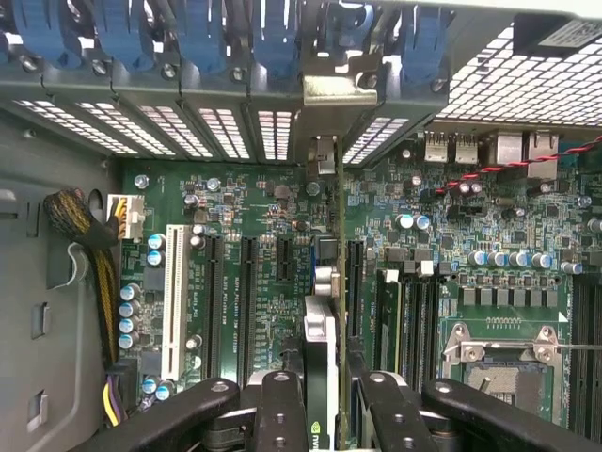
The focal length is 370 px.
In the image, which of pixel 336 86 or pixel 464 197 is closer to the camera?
pixel 336 86

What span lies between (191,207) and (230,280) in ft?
0.158

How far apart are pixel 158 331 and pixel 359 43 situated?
18.5cm

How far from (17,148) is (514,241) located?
25.8 cm

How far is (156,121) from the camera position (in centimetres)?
14.0

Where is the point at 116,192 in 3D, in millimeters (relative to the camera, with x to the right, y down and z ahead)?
(-107, -22, 214)

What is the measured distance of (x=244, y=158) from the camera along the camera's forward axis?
206 mm

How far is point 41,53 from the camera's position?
10.0cm

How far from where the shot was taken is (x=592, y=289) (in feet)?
0.746

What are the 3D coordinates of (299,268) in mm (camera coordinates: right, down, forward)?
(0, 23, 220)

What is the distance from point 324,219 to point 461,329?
0.107 m

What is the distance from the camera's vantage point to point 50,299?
0.163 meters

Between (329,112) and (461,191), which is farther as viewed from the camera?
(461,191)

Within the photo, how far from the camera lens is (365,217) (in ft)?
0.730

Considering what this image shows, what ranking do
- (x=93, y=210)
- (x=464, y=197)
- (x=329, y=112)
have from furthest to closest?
(x=464, y=197) → (x=93, y=210) → (x=329, y=112)

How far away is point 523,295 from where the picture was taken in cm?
22.1

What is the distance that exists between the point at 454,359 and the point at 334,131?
0.527ft

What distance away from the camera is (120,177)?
0.215 metres

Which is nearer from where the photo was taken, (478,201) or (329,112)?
(329,112)

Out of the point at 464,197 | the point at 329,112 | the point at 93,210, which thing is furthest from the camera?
the point at 464,197

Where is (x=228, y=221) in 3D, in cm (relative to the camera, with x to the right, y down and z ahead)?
(-4.2, -0.5, 21.8)

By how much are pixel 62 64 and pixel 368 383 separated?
12.6cm

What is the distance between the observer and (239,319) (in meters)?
0.217
